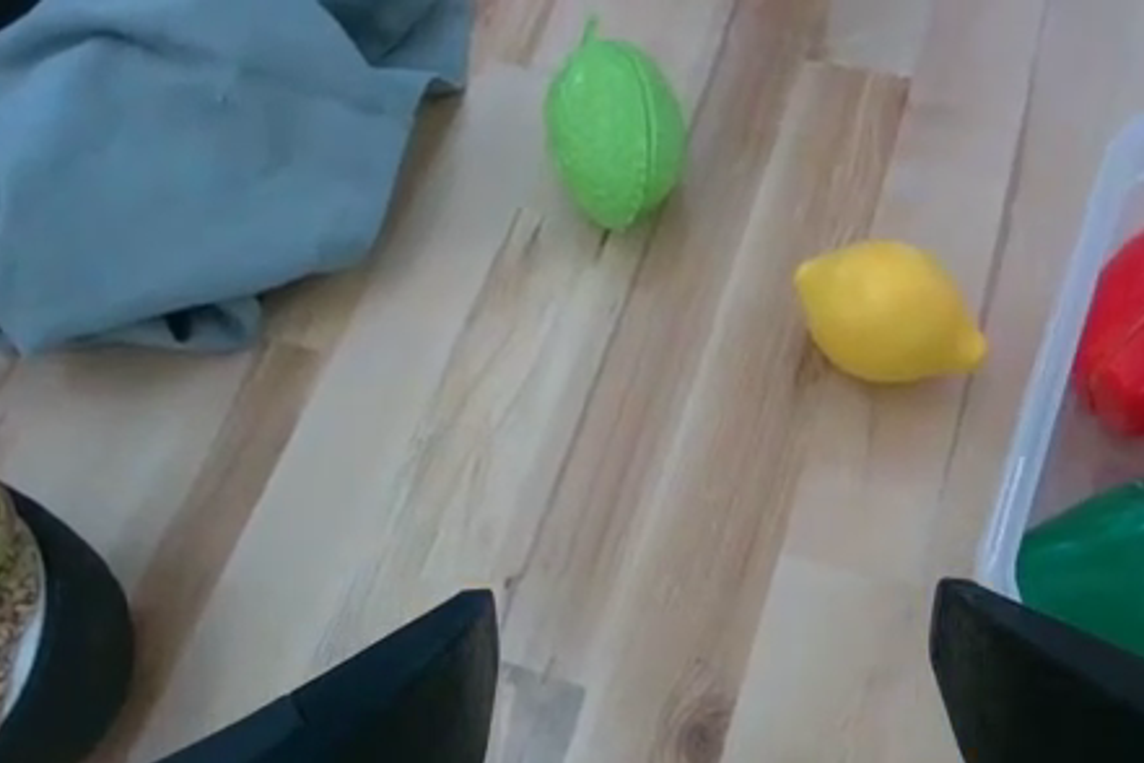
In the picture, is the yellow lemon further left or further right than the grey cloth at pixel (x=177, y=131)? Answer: right
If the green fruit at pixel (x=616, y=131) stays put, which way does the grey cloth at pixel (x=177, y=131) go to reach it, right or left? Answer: right
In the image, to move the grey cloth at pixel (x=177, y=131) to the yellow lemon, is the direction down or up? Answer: down
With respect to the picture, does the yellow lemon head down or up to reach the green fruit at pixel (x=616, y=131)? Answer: up
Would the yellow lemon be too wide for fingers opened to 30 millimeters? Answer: yes
